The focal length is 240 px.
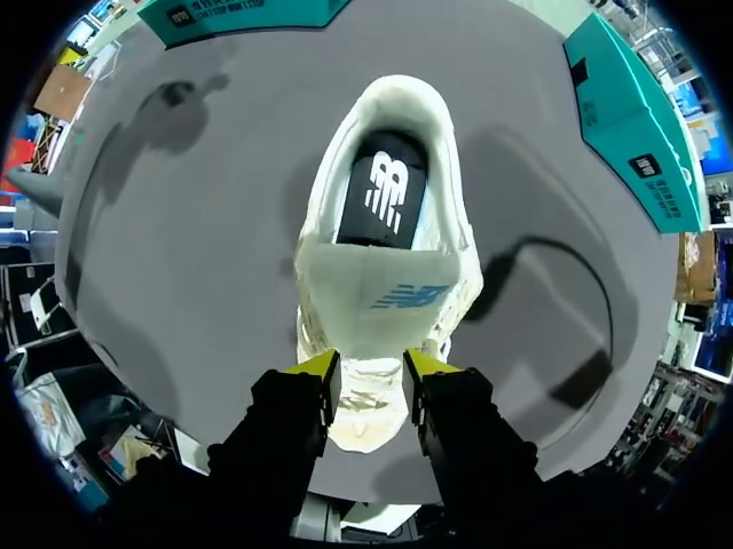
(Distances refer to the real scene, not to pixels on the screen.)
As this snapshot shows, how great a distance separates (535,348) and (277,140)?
36.6cm

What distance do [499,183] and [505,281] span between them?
4.05 inches

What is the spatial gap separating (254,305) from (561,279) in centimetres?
34.1

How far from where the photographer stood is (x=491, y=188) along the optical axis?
219 millimetres

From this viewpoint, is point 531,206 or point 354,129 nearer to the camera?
point 354,129

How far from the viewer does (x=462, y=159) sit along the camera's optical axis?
0.218 m

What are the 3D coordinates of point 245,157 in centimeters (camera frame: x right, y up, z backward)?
(-13.1, 11.0, -21.0)

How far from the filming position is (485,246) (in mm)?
221

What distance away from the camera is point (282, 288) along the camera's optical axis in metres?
0.215

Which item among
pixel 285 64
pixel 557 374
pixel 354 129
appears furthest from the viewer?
pixel 557 374

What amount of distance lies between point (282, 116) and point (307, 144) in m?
0.051

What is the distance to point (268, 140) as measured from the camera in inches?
8.30

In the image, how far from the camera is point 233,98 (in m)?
0.207

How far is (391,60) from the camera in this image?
0.212 m

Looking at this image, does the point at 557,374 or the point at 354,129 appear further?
the point at 557,374

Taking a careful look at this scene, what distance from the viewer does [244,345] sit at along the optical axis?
0.706 feet

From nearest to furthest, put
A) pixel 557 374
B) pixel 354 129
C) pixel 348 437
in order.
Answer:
pixel 354 129
pixel 348 437
pixel 557 374

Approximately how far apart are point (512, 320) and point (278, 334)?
0.789 feet

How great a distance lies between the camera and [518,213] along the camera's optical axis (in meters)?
0.221

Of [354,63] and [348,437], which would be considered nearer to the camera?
[348,437]

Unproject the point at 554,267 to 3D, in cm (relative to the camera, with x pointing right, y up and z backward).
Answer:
(21.3, -0.4, -22.4)

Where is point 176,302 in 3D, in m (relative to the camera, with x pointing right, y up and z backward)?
(-0.225, -0.045, -0.211)

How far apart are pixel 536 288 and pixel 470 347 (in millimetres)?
100
